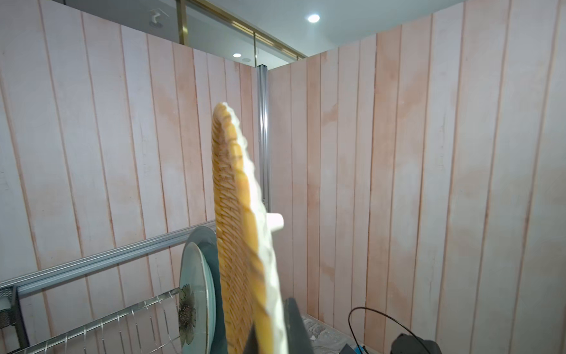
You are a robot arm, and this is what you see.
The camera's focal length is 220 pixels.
The point at [30, 17] is at a depth of 460 mm.
As far as I can tell, the point at [298, 128] is 877 mm from the camera.
Seen from the camera, the point at [413, 268] lies at a depth of 663 mm.
The direct distance between the point at [413, 268] and the point at [30, 17] works out to 1122 mm.
From the camera, the point at [398, 220] is more distant than the point at [79, 278] by 162 mm.
